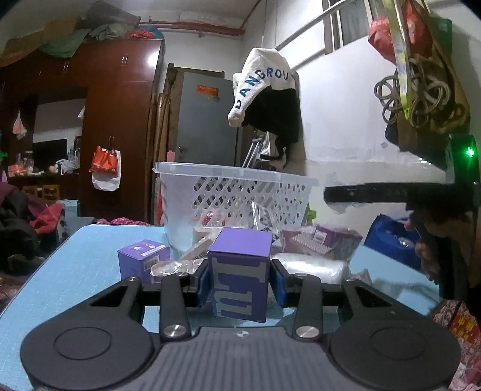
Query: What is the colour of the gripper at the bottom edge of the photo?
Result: Black
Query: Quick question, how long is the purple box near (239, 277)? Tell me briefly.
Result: My estimate is 6.0 cm.
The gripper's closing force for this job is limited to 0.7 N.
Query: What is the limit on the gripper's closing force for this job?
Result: The gripper's closing force is limited to 0.7 N.
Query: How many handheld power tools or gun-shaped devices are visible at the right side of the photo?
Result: There is one gun-shaped device at the right side.
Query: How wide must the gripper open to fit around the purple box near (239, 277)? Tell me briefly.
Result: It measures about 3.4 cm.
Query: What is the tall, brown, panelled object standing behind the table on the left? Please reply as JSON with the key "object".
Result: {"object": "wooden door"}
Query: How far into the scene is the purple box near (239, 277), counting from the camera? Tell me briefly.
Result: It's roughly 12.7 cm from the lens.
